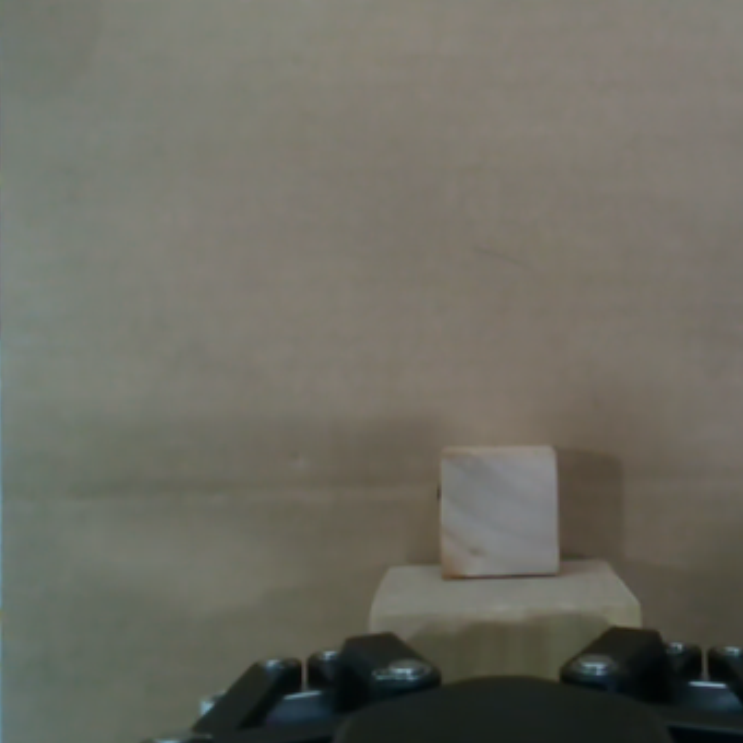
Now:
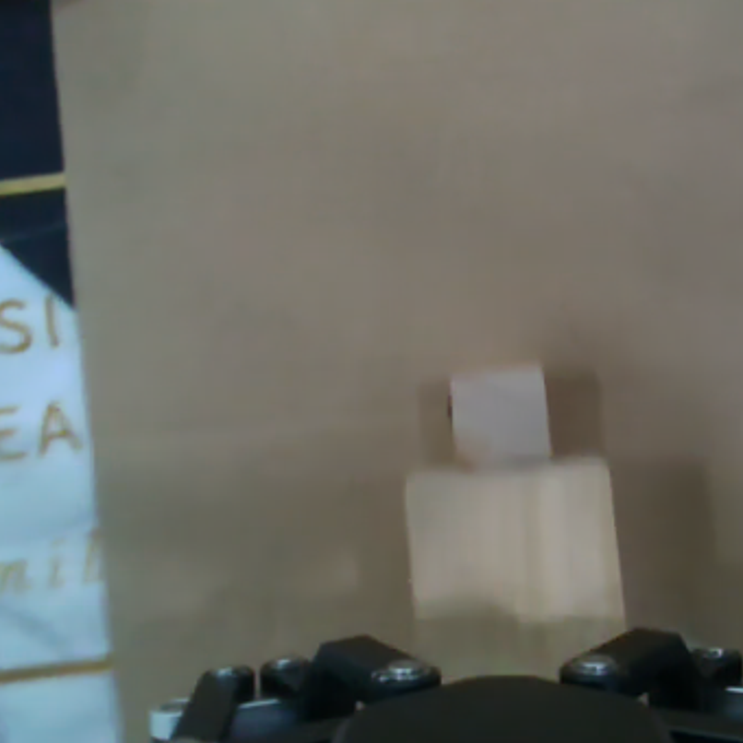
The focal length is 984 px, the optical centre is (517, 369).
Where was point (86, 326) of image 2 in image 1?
[7, 358]
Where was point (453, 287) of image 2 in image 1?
[456, 338]
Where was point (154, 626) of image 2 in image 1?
[61, 730]
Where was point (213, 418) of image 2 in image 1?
[153, 479]
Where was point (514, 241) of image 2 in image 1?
[533, 287]
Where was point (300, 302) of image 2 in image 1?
[270, 345]
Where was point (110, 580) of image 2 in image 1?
[12, 670]
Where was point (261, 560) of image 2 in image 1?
[198, 657]
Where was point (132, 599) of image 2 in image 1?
[36, 696]
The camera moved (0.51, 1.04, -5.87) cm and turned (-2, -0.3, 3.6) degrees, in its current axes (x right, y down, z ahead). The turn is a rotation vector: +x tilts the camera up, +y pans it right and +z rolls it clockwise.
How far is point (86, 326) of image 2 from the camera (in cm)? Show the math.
Same point in image 1: (7, 358)
Lens distortion: small
Corrected for the turn = (7, 358) rotated by (2, 0.3, -3.6) degrees = (13, 356)
Parallax in x = 13 - 86 = -73 px
Pixels from centre = 13 - 517 = -504 px
Depth = (focal length × move right - pixels from centre × move ahead) / parallax = (984 × 0.51 - (-504) × (-5.87)) / (-73) = (501.84 - 2958.48) / (-73) = -2456.64 / (-73) = 33.7 cm
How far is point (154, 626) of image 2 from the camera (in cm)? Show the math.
Same point in image 1: (61, 730)
Lens distortion: small
Corrected for the turn = (61, 730) rotated by (2, 0.3, -3.6) degrees = (95, 718)
Parallax in y = 718 - 626 = 92 px
Pixels from centre = 718 - 369 = 349 px
Depth = (focal length × move down - pixels from centre × move ahead) / parallax = (984 × 1.04 - 349 × (-5.87)) / 92 = (1023.36 - (-2048.63)) / 92 = 3071.99 / 92 = 33.4 cm
